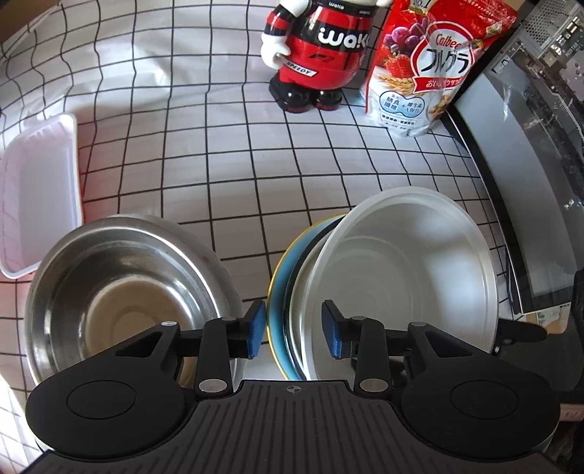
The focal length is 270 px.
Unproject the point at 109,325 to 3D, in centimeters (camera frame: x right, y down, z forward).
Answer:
(-16.1, 7.3, 19.2)

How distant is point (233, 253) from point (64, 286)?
0.514ft

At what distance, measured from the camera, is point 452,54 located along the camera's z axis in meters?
0.241

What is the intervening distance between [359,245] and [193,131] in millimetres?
226

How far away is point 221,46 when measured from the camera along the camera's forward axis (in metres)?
0.261

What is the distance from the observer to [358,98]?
1.158ft

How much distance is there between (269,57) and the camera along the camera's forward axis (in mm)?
220

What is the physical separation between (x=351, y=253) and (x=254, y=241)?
4.31 inches

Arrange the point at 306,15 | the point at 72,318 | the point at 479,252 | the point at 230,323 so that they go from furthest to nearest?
the point at 306,15 > the point at 72,318 > the point at 479,252 > the point at 230,323

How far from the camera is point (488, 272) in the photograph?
0.143 m

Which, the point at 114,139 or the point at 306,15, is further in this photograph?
the point at 114,139

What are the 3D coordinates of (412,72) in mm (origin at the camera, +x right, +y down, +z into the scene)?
(132, -188, 238)

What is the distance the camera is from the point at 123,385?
53 mm

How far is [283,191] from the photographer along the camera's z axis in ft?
0.904

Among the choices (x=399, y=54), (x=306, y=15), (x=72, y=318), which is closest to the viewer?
(x=72, y=318)

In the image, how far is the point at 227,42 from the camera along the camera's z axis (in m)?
0.262

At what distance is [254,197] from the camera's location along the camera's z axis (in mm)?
266

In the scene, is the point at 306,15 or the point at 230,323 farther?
the point at 306,15

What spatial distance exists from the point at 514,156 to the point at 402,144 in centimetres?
17.2

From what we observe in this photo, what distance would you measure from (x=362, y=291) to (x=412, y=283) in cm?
3.8

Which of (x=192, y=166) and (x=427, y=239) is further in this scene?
(x=192, y=166)

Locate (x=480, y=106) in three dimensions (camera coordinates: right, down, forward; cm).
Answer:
(29.0, -21.0, 30.9)

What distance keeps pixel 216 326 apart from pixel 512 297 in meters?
0.405
